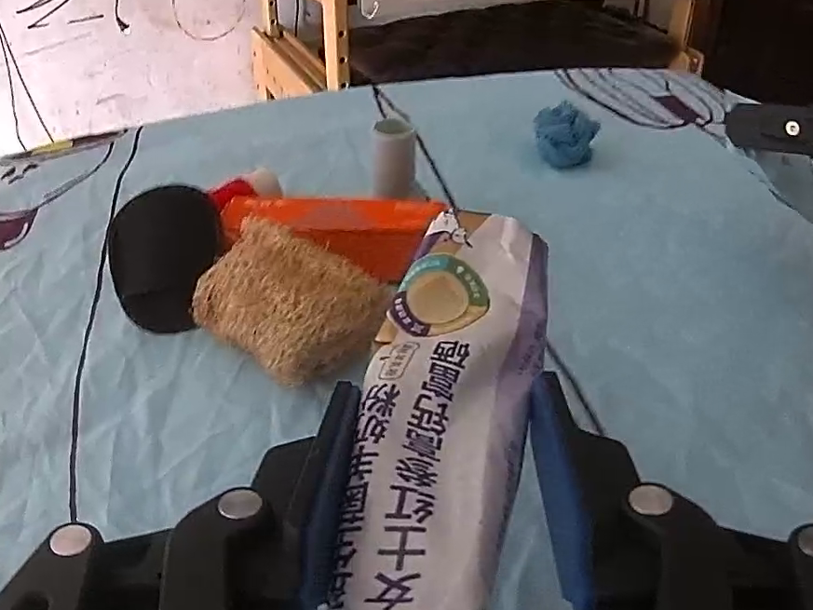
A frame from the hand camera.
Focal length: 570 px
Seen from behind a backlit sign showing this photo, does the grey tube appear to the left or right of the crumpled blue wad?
right

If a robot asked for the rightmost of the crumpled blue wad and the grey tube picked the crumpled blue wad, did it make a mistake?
no

